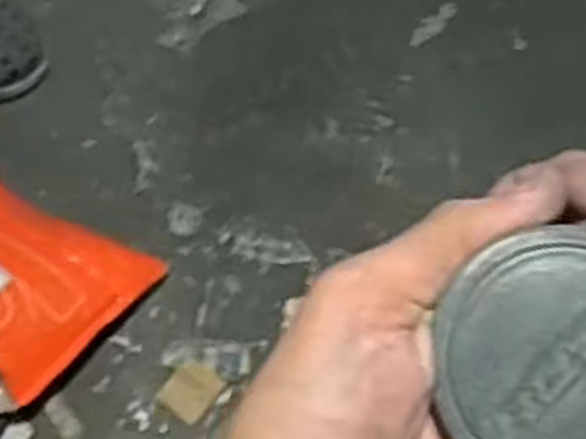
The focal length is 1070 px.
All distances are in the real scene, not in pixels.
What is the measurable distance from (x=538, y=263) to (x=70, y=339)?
55.7 cm

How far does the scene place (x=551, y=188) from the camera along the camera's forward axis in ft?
0.892

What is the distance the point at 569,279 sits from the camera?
0.263 m

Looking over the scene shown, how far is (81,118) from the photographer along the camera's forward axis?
91.5 cm

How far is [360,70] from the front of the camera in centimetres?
93.6

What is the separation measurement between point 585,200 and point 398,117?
0.653m

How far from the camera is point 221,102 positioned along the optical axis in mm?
912

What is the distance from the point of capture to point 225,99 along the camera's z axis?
0.914 metres

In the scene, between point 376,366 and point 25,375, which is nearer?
point 376,366

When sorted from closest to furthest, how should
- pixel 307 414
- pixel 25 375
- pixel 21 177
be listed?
pixel 307 414 < pixel 25 375 < pixel 21 177

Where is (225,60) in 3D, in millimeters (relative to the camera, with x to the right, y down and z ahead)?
(-58, -138, 932)

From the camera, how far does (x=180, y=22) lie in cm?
95.3

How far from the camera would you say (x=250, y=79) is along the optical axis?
3.025 feet

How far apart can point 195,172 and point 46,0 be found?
218 mm

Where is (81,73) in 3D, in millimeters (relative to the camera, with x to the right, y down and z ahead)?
(-182, -125, 927)

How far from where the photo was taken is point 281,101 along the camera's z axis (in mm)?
911

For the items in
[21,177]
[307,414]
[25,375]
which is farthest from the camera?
[21,177]

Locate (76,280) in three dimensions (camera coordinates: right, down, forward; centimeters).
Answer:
(-15.8, 4.5, 78.9)

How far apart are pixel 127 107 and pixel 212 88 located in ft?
0.242

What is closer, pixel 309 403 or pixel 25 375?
pixel 309 403

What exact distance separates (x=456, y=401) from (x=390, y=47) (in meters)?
0.716

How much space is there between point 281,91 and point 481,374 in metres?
0.672
